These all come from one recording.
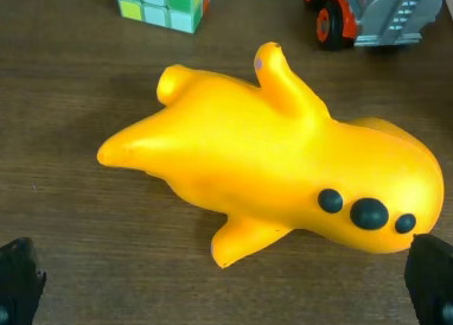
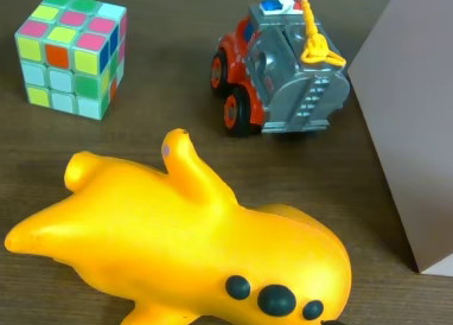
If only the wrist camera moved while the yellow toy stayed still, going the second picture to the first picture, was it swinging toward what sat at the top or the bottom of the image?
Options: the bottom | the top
the bottom
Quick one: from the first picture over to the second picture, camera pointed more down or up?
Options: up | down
up
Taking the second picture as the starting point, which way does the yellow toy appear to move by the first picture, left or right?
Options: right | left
right
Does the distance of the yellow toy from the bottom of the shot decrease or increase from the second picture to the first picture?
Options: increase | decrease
increase
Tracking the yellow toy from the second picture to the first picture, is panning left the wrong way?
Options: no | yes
yes
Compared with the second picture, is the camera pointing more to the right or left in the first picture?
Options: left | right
left
